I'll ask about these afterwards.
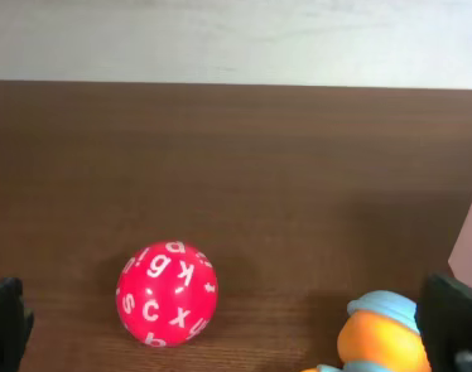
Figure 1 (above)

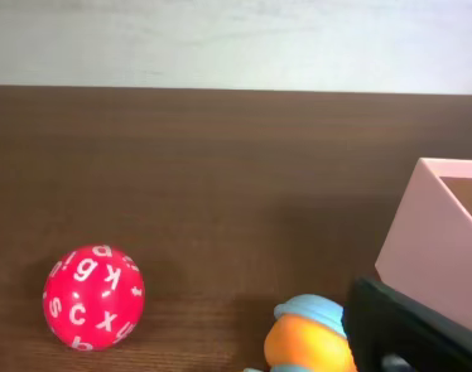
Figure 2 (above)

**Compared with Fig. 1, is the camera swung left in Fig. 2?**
no

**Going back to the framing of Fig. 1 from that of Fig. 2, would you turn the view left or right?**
left

